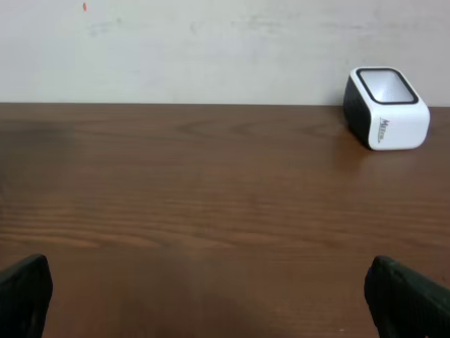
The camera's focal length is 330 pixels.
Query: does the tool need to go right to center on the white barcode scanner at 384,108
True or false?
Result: True
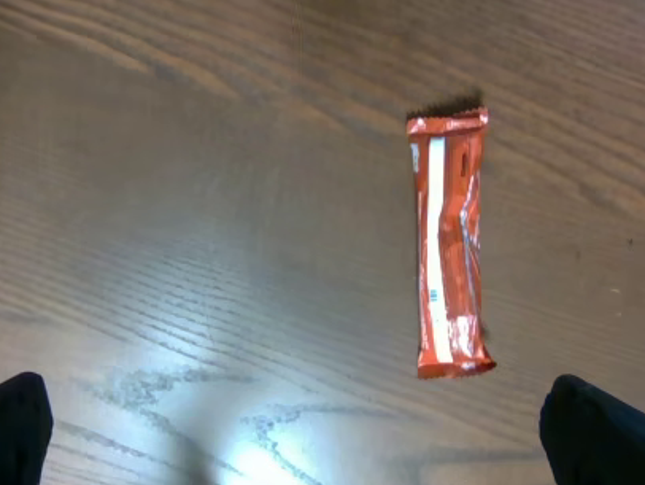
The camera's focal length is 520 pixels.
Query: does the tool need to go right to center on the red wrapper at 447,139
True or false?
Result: True
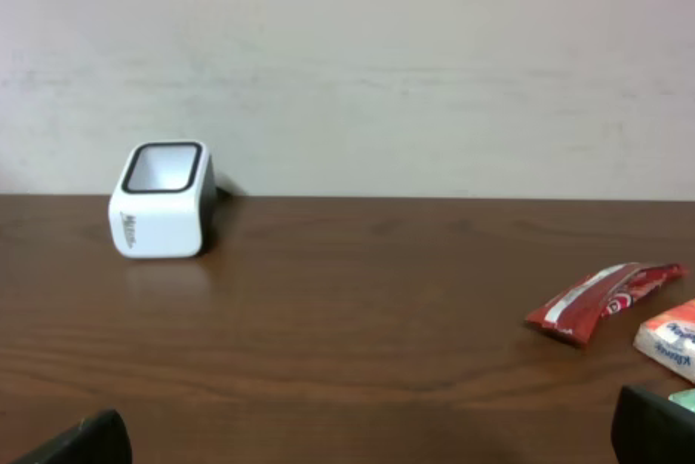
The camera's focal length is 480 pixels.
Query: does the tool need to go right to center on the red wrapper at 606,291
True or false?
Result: True
